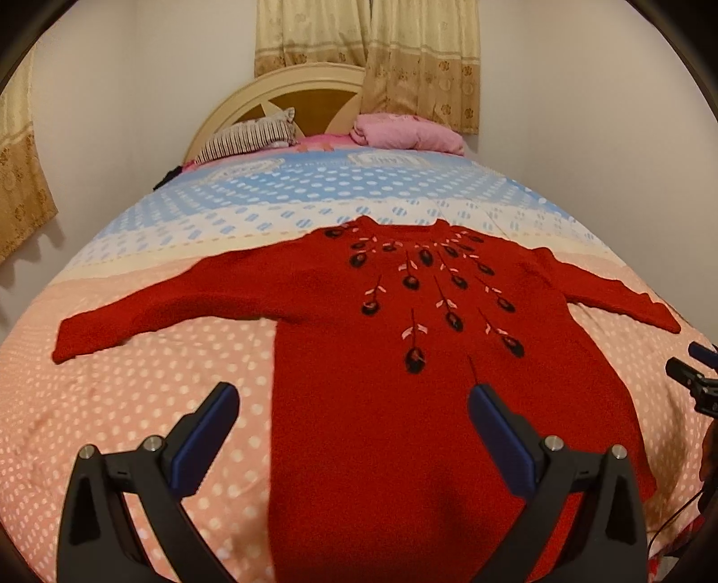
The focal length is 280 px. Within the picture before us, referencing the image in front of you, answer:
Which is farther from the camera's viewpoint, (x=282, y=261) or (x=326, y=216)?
(x=326, y=216)

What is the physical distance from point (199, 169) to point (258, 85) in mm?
758

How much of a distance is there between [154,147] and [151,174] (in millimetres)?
221

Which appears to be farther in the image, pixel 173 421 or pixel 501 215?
pixel 501 215

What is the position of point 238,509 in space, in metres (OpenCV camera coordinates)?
(-0.078, 0.143, 0.140)

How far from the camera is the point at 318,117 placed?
1.46 metres

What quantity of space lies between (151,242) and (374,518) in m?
0.61

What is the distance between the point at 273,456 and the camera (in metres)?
0.17

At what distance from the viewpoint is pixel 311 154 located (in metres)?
1.07

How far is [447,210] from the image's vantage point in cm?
53.4

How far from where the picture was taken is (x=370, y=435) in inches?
7.23

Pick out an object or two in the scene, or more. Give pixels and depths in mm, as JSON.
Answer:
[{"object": "striped pillow", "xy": [251, 137], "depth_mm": 1272}, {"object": "headboard", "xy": [278, 85], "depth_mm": 1286}, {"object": "red knitted sweater", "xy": [382, 404], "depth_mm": 202}]

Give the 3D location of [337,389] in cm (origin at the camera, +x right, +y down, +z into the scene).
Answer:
(-1.1, 6.8, 21.4)

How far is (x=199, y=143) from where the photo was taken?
146.0cm

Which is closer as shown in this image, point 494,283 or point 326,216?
point 494,283

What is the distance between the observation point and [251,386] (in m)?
0.22

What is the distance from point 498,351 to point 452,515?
0.15 meters

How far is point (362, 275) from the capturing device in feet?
1.09
